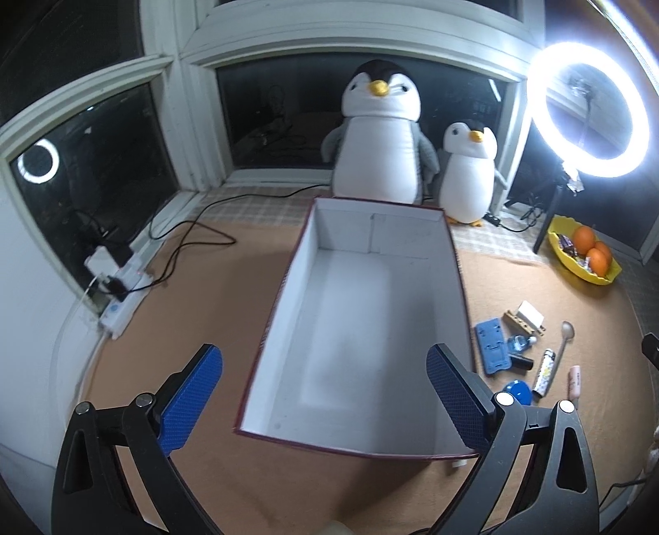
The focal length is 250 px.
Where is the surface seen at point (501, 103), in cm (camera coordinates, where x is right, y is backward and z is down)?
(36.8, -34.0, -35.5)

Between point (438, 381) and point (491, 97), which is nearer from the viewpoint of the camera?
point (438, 381)

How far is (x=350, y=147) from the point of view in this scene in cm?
39.8

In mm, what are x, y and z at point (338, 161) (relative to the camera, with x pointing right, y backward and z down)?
(26, -429, -204)

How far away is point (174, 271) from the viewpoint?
1.306 ft

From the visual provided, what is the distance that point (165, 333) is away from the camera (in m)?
0.315

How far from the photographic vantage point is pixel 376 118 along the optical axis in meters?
0.347

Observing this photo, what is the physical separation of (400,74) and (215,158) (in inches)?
18.09

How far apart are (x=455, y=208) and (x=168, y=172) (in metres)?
0.646

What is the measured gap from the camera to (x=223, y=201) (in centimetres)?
54.2

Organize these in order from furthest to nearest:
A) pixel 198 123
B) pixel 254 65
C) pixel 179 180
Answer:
1. pixel 179 180
2. pixel 198 123
3. pixel 254 65

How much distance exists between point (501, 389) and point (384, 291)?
0.219m

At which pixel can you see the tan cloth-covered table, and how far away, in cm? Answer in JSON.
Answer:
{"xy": [198, 296], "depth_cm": 36.0}

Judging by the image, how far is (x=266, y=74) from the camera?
0.408 m

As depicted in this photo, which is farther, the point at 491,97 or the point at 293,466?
the point at 491,97

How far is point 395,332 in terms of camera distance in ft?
1.025

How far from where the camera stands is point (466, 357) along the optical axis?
0.635 feet

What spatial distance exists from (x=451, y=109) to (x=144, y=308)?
2.260ft
